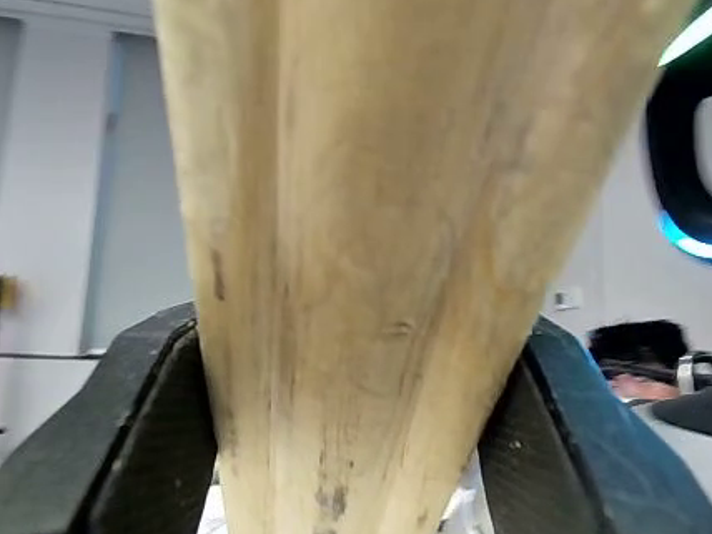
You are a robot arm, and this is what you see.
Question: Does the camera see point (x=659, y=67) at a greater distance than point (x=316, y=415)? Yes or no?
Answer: no

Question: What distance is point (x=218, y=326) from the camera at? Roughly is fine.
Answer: 65 mm

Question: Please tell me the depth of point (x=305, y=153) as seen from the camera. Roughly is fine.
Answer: 50 mm

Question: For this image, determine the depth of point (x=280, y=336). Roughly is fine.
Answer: 63 mm

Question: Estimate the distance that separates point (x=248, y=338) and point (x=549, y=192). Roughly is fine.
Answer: 40 mm

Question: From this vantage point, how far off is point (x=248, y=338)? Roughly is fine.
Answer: 64 mm

